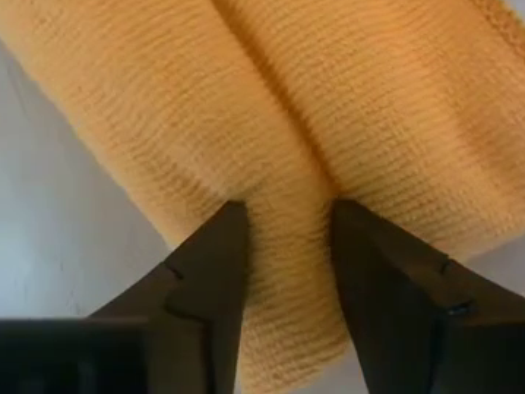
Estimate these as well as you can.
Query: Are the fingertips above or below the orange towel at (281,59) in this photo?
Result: below
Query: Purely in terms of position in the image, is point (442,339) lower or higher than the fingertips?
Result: lower
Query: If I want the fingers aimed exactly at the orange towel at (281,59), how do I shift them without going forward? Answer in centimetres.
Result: left 0 cm, then up 3 cm
